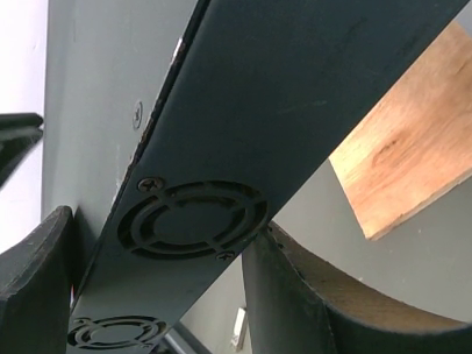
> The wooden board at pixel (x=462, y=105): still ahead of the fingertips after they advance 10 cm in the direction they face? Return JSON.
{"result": true}
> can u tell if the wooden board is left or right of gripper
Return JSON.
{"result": "right"}
